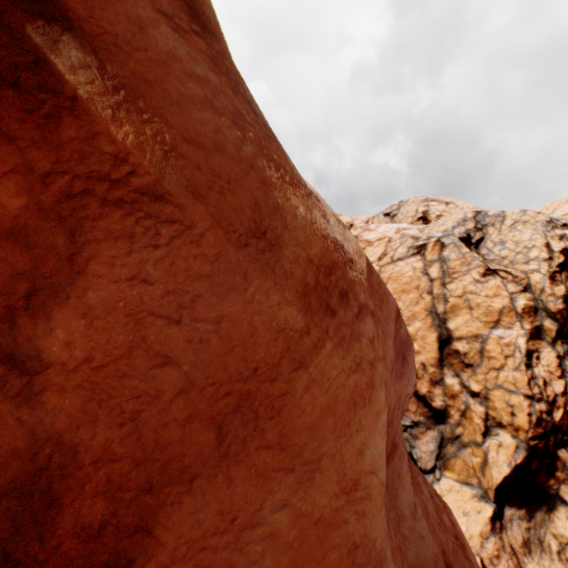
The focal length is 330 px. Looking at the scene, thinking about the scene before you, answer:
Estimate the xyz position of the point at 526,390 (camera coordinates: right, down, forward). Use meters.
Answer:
(12.64, 5.51, 16.70)

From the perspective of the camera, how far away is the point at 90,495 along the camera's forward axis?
1.75m

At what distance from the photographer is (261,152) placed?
2.44 meters

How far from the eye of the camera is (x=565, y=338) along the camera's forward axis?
17842mm

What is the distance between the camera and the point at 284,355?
2188 millimetres

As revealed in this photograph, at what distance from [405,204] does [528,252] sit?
5644 cm

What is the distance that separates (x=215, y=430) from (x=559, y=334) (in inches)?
884

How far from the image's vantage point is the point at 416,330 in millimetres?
21027

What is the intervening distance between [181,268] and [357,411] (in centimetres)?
175

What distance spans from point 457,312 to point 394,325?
18234 millimetres

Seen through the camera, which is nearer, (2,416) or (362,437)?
(2,416)

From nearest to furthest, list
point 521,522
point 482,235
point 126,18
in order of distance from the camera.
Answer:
1. point 126,18
2. point 521,522
3. point 482,235

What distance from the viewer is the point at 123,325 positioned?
1.72 m

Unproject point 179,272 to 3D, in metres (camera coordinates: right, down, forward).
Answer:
(-0.55, -0.06, 1.82)

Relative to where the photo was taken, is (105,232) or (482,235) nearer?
(105,232)

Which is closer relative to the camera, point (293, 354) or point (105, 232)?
point (105, 232)

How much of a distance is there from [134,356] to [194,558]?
1274 millimetres

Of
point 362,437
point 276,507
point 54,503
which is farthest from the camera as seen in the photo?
point 362,437

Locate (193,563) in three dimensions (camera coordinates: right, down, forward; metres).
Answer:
(-0.52, 1.63, 2.00)

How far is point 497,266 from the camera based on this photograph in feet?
65.7

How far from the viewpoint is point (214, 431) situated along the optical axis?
6.52ft

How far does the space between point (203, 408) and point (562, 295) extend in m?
22.9

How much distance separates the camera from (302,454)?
2.28 metres
